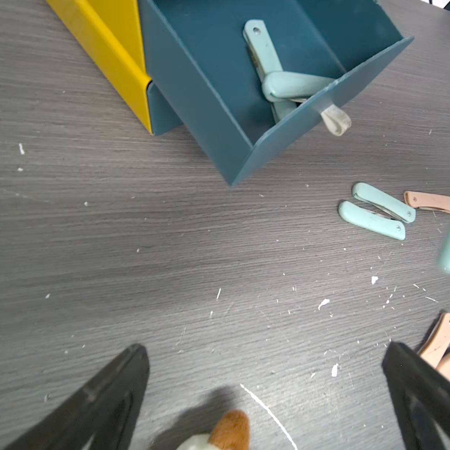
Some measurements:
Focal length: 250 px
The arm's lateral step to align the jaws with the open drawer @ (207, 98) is 3 centimetres left.
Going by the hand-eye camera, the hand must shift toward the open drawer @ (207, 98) up.
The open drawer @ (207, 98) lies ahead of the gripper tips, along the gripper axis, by 9 centimetres.
